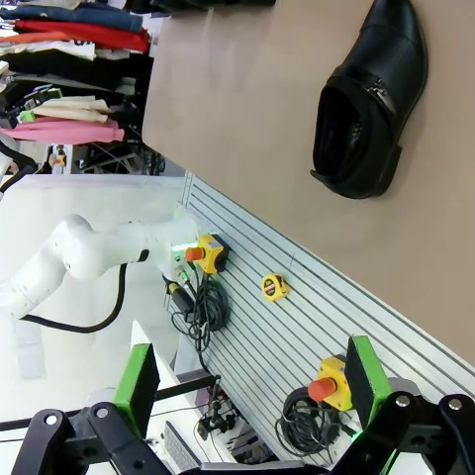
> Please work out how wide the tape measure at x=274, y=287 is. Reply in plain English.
The tape measure at x=274, y=287 has a width of 5.8 centimeters.
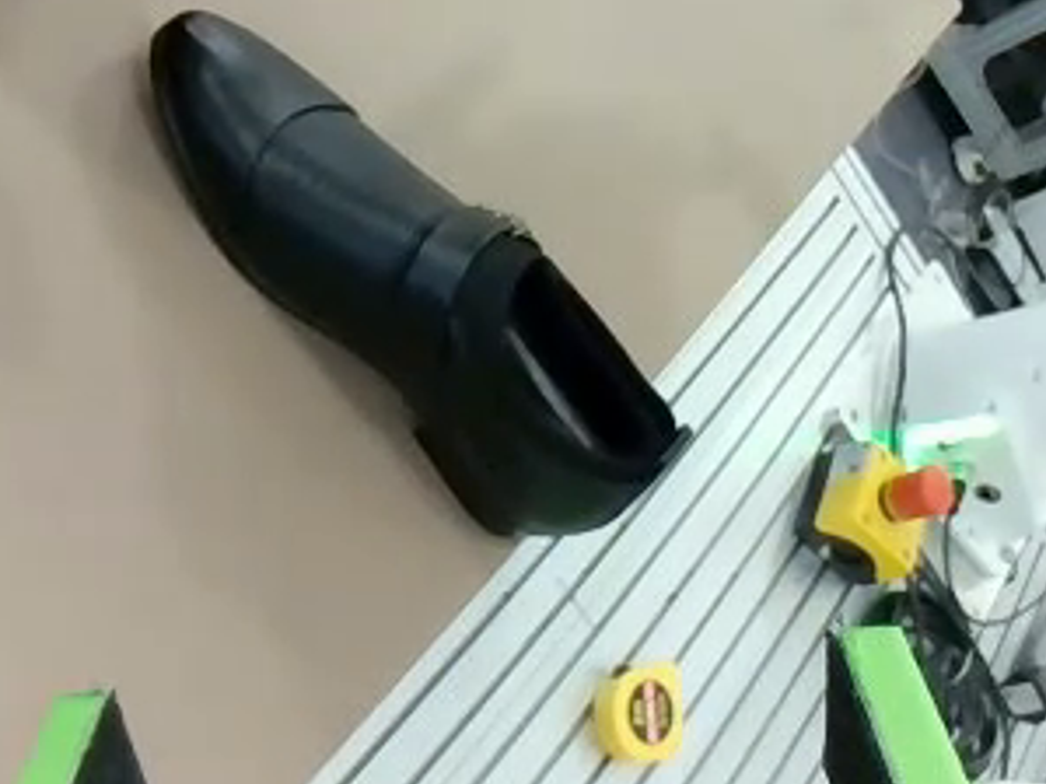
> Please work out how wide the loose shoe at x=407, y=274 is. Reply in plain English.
The loose shoe at x=407, y=274 has a width of 7.7 centimeters.
